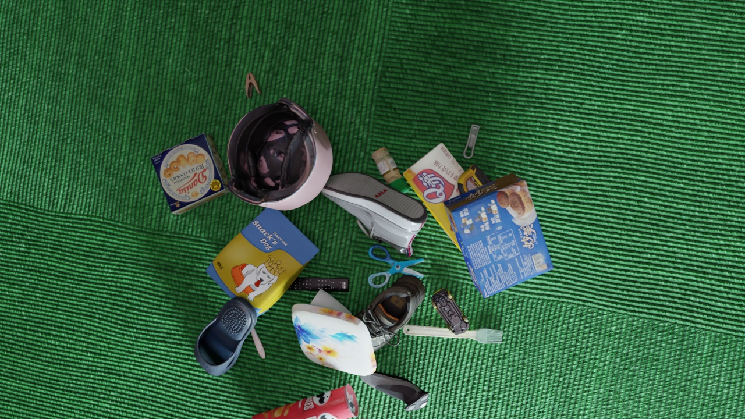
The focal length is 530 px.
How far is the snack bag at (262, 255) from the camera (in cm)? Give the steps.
Opposite edges: (296, 227), (228, 296)
Actual span across the view: about 21.3 cm
Apparent span = sqrt((296 - 228)^2 + (296 - 227)^2) = 97 px
Distance from the camera = focal length * actual span / apparent span = 530 * 21.3 / 97 = 116.4 cm
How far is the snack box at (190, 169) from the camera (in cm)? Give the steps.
Opposite edges: (161, 186), (221, 161)
Actual span across the view: about 15.1 cm
Apparent span = sqrt((221 - 161)^2 + (186 - 161)^2) = 65 px
Distance from the camera = focal length * actual span / apparent span = 530 * 15.1 / 65 = 123.1 cm
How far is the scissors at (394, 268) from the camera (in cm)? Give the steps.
Opposite edges: (368, 276), (423, 276)
Actual span across the view: about 12.2 cm
Apparent span = 423 - 368 = 55 px
Distance from the camera = focal length * actual span / apparent span = 530 * 12.2 / 55 = 117.6 cm
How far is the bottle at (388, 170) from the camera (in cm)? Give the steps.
Opposite edges: (377, 149), (402, 193)
Actual span across the view: about 11.1 cm
Apparent span = sqrt((402 - 377)^2 + (193 - 149)^2) = 51 px
Distance from the camera = focal length * actual span / apparent span = 530 * 11.1 / 51 = 115.4 cm
